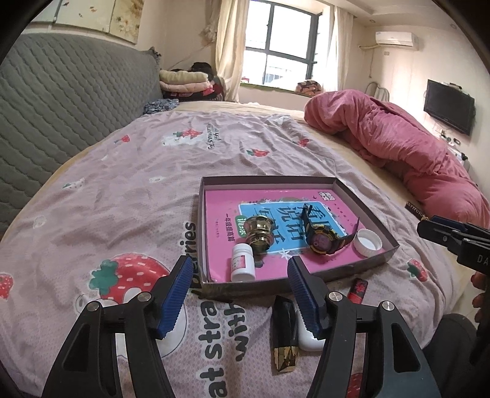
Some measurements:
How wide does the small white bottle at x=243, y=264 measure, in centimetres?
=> About 2.6 cm.
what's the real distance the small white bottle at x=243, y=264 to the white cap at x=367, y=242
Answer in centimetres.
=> About 21.8 cm.
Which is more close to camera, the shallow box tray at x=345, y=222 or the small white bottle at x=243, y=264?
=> The small white bottle.
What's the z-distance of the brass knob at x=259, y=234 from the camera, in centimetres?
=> About 23.1 cm.
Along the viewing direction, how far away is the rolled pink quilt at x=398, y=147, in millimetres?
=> About 477 mm.
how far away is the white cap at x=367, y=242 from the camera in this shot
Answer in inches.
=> About 10.3 in.
